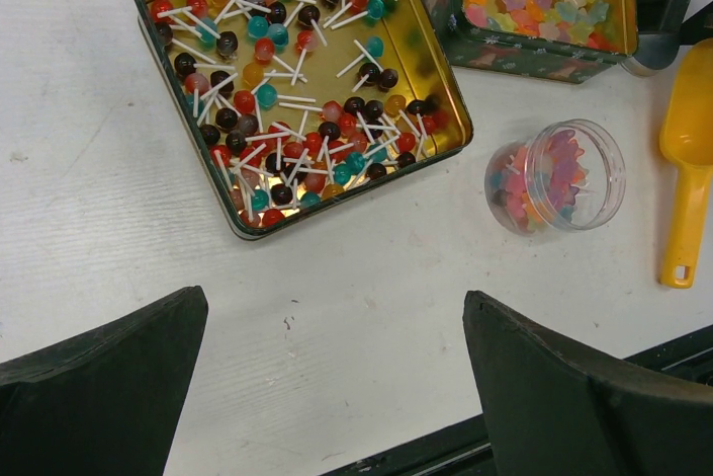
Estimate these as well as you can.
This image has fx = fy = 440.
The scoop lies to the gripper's right.
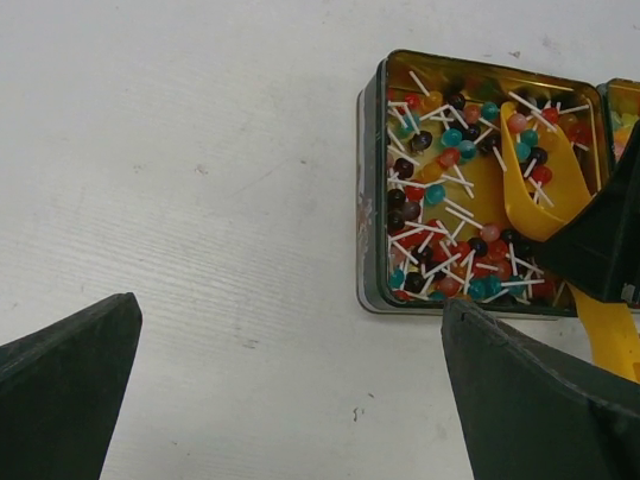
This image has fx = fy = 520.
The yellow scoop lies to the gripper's right.
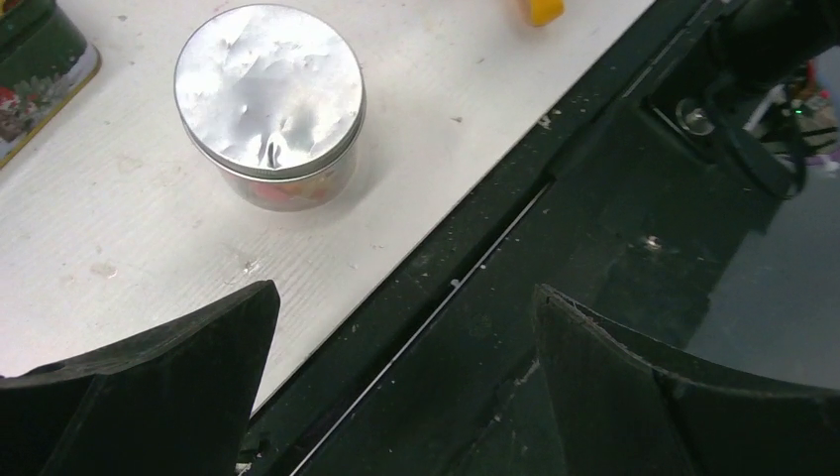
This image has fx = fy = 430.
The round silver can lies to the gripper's left.
